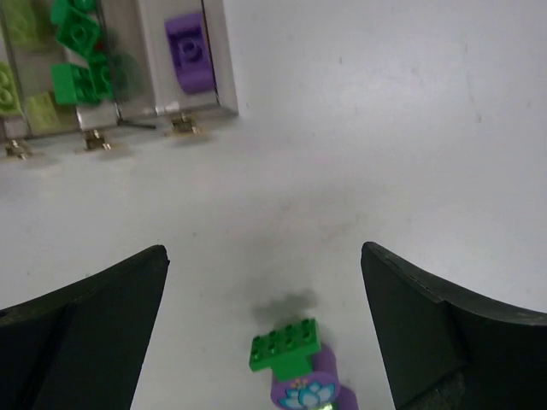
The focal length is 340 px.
**fingertips to the green brick @ (79,33) under 10 cm?**
No.

**What is the fingertip distance to the purple brick @ (186,32)?**
Measured at the fingertips, my distance to the purple brick @ (186,32) is 21.5 cm.

**How far forward until the jaws are level with the green block @ (285,349)?**
Moving straight along its axis, the tool tip reaches the level of the green block @ (285,349) after 1.0 cm.

